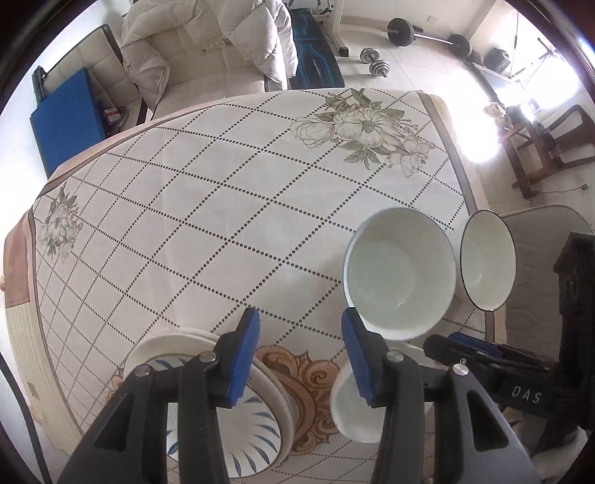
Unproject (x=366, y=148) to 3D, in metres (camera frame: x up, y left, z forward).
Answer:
(0.132, -0.085, 0.256)

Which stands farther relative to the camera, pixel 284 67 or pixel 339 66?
pixel 339 66

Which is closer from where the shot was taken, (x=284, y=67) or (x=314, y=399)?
(x=314, y=399)

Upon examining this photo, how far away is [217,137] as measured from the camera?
0.251m

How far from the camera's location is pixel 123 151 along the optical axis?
0.246 m

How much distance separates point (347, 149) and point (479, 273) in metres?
0.248

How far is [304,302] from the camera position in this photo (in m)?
0.236

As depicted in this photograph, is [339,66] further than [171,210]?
Yes

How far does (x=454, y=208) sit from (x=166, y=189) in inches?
14.86

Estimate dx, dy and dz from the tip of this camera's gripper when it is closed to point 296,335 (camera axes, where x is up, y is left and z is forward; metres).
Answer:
(-0.053, 0.002, 0.102)

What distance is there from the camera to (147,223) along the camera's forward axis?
9.38 inches

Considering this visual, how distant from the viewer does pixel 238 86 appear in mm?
594

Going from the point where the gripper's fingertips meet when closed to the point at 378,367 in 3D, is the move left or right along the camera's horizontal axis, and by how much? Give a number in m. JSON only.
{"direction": "right", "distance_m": 0.029}

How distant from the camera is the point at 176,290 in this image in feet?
0.761

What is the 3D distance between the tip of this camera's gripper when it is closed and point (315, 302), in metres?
0.109

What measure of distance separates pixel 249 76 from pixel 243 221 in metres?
0.679

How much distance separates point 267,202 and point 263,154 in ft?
0.203

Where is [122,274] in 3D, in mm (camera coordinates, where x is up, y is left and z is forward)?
(-28, 230, 231)

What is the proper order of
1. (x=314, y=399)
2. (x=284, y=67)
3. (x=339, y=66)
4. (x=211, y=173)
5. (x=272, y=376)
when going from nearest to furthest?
(x=272, y=376)
(x=314, y=399)
(x=211, y=173)
(x=284, y=67)
(x=339, y=66)

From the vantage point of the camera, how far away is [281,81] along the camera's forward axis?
0.651 metres

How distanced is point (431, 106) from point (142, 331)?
53.7cm

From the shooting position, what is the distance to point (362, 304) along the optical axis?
23.7 cm

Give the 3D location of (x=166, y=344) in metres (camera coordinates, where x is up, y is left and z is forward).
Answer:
(-0.089, 0.130, 0.184)

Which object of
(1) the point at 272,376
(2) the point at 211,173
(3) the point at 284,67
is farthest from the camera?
(3) the point at 284,67

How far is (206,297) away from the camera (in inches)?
9.17

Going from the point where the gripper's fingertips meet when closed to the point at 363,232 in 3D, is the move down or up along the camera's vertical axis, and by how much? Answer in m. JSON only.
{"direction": "up", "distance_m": 0.052}

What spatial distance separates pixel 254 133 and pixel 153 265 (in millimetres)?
203
